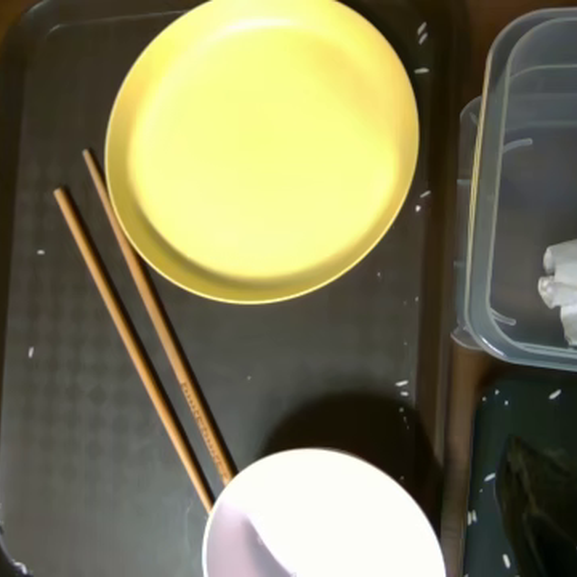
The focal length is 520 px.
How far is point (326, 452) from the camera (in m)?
0.265
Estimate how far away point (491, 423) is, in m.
0.280
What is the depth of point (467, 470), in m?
0.282
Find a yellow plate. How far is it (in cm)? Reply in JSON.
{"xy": [262, 130], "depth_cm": 31.8}
